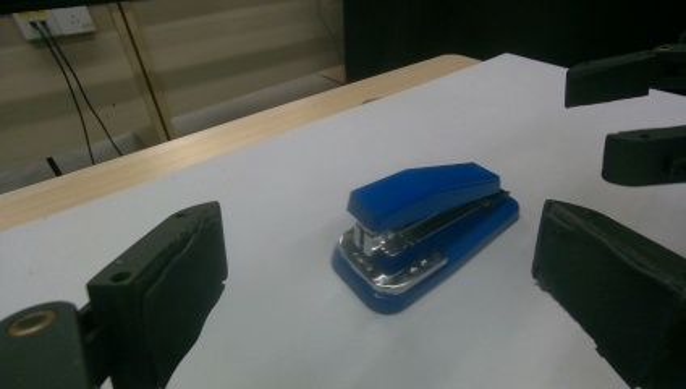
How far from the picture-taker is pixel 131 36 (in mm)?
1138

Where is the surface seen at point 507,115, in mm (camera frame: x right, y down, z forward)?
(175, -84, 374)

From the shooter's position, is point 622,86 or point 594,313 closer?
point 594,313

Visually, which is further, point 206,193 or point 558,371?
point 206,193

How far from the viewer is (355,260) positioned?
199mm

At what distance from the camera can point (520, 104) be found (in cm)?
39.4

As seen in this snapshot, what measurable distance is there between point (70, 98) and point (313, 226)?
4.019 feet

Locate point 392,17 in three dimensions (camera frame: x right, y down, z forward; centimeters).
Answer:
(15.9, -57.5, 113.3)

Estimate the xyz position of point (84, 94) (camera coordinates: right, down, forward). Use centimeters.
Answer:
(-82.3, -31.8, 110.8)

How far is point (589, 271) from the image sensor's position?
7.2 centimetres

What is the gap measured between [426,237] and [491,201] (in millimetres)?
62

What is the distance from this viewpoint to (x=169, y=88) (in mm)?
1288

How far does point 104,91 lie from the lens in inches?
45.29

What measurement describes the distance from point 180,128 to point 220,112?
0.176 m

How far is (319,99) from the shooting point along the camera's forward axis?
1.531 feet

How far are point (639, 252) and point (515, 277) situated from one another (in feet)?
0.515

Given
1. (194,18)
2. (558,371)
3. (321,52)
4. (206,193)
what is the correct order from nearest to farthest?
(558,371), (206,193), (194,18), (321,52)

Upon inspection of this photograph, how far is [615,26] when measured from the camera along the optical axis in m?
0.671

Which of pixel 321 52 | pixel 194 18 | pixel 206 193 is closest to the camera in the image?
pixel 206 193

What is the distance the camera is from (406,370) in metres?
0.167

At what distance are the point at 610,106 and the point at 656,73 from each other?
10.52 inches

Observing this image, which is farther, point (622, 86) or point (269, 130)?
point (269, 130)

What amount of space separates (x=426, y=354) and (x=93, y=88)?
4.402 ft
